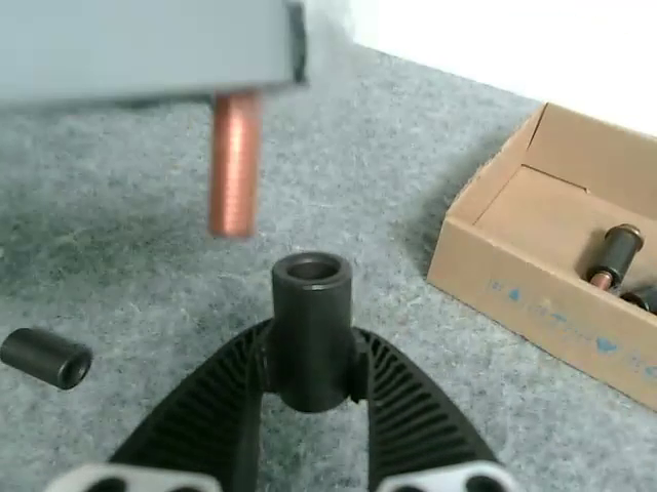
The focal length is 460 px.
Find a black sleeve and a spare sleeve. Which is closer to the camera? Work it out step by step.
Black sleeve: pixel (311, 324), depth: about 10.3 cm
Spare sleeve: pixel (46, 357), depth: about 19.9 cm
Depths: 10.3 < 19.9
Closer to the camera: black sleeve
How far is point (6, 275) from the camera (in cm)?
24.6
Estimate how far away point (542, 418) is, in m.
0.21
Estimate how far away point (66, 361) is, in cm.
19.9
